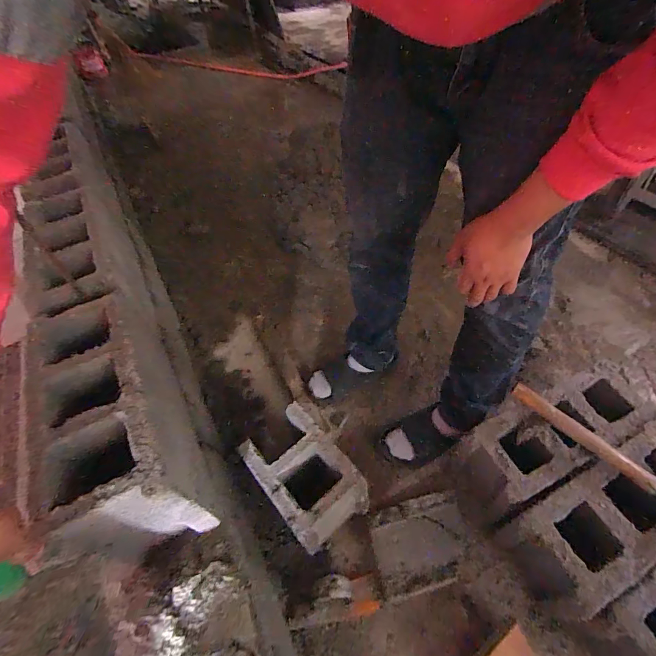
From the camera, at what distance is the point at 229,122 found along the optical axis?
1492 mm

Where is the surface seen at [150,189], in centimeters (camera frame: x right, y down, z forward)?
(-59.8, -47.8, 125.1)

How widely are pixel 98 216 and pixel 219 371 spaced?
1.580ft

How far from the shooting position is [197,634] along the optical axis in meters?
0.487

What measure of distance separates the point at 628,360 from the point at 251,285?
1199mm

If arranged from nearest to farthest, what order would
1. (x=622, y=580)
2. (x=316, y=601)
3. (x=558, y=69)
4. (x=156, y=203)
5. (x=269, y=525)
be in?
1. (x=558, y=69)
2. (x=622, y=580)
3. (x=316, y=601)
4. (x=269, y=525)
5. (x=156, y=203)

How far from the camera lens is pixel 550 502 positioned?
618 mm

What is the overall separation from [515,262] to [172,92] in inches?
55.27

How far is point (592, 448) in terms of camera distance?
648mm

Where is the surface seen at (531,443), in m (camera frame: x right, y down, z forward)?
(0.391, 0.218, 0.679)

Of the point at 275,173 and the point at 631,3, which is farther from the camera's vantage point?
the point at 275,173

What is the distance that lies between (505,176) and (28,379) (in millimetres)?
731

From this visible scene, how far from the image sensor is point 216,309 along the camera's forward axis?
121.9cm

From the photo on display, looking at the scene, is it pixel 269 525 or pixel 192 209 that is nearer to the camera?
pixel 269 525

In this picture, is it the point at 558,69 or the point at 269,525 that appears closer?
the point at 558,69

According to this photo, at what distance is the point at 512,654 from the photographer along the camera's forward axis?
64.5 cm

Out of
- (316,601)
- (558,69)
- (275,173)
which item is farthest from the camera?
(275,173)

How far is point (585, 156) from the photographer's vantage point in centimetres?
32.9

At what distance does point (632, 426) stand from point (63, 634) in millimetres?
923

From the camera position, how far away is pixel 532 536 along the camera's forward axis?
23.65 inches

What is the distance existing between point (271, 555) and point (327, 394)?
353 millimetres

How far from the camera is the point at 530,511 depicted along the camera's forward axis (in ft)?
2.014

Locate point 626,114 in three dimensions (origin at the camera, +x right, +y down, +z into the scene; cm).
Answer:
(26.0, -18.7, 28.3)
